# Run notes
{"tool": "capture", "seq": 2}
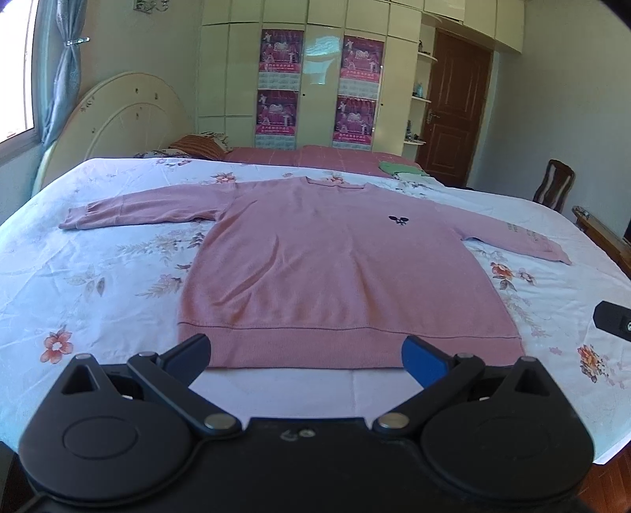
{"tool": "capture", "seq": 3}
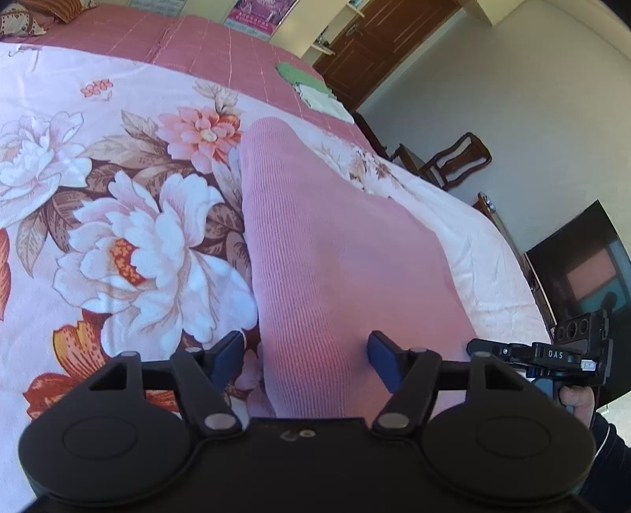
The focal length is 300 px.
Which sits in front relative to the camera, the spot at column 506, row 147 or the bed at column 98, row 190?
bed at column 98, row 190

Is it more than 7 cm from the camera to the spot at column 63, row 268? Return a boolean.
true

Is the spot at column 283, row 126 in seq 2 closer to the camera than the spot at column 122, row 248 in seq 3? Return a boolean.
false

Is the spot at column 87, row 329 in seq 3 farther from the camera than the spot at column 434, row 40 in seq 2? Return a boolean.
false

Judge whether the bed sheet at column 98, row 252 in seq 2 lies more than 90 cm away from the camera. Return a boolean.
false

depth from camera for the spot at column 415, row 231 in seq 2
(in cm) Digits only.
56.4

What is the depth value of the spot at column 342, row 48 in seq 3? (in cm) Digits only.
230.7

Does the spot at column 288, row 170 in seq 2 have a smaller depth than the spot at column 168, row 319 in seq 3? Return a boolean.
false

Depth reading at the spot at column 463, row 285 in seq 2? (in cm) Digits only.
42.6

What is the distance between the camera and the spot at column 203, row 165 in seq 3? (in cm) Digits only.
20.7

